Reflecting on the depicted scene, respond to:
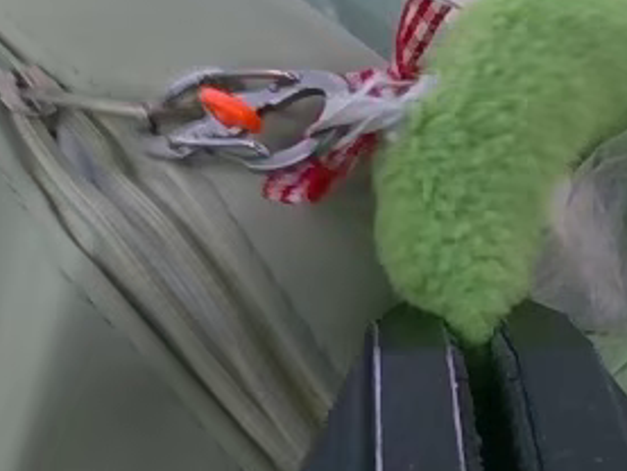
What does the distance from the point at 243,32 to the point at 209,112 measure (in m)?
0.018

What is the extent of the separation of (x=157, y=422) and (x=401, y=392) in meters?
0.035

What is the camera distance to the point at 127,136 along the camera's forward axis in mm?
111

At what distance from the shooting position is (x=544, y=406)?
0.070 metres

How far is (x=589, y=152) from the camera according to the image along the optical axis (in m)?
0.101

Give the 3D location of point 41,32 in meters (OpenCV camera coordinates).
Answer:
(-0.037, -0.028, 0.127)

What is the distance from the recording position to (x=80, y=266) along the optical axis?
10.0cm

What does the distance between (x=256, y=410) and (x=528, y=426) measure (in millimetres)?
36

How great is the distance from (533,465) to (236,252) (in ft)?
0.151

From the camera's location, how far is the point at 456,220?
8.7 centimetres

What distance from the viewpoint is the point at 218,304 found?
9.9cm

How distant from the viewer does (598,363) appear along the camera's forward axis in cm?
7.5

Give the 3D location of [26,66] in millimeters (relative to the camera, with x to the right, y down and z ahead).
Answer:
(-38, -22, 121)

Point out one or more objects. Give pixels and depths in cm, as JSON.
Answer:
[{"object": "little metal clip", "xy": [238, 116], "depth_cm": 10.7}, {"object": "green plush keychain", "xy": [553, 146], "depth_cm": 9.1}]

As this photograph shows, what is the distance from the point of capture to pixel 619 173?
10.5cm

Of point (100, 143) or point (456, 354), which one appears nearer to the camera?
point (456, 354)
